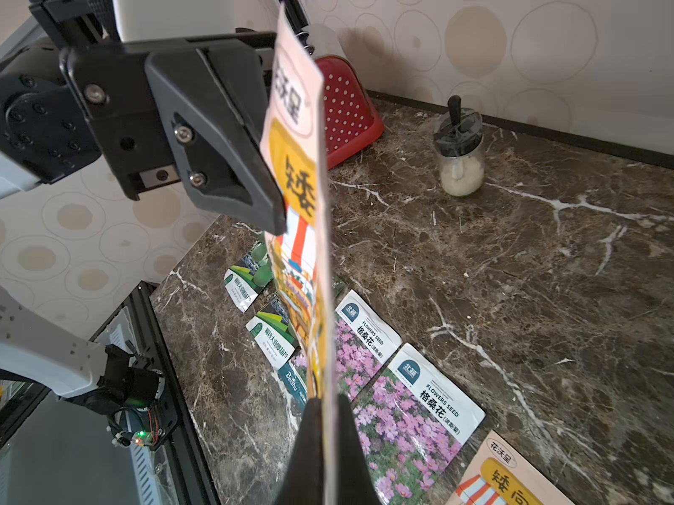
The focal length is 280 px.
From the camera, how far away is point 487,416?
1.075 ft

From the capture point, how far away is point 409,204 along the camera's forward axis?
1.637 feet

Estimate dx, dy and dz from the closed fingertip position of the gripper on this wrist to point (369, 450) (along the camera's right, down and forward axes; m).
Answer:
(0.042, 0.176, 0.253)

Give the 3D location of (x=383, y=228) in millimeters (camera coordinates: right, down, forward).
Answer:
(80, -40, 499)

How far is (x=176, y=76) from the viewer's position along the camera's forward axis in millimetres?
106

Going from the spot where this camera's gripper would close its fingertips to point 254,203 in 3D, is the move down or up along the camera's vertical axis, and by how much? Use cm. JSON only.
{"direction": "up", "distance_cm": 6.8}

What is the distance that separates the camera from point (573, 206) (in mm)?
389

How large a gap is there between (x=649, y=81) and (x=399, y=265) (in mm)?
370

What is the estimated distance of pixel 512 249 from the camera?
1.301 feet

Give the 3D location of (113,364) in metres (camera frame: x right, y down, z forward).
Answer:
(-0.383, 0.178, 0.468)

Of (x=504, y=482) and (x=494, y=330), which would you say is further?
(x=494, y=330)

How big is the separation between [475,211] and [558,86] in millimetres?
210

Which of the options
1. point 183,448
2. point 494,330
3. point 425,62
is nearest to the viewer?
point 494,330

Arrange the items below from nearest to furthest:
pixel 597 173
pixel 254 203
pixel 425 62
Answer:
1. pixel 254 203
2. pixel 597 173
3. pixel 425 62

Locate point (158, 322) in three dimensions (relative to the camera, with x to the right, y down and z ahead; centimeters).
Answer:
(-41.7, 15.2, 64.2)

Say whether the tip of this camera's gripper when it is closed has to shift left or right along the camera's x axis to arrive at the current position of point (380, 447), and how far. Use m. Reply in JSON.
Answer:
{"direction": "right", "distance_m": 0.055}

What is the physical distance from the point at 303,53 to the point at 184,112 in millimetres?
66

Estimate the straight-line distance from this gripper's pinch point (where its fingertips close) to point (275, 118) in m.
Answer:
0.090

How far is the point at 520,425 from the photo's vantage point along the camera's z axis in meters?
0.313

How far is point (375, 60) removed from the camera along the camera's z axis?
2.096ft

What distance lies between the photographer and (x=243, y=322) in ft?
1.754

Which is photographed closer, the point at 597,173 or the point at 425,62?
the point at 597,173

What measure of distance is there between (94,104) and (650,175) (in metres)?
0.556

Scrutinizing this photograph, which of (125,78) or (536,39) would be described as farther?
(536,39)

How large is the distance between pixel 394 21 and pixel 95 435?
3.201ft

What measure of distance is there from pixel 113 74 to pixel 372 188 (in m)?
0.470

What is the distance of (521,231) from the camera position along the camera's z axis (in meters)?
0.402
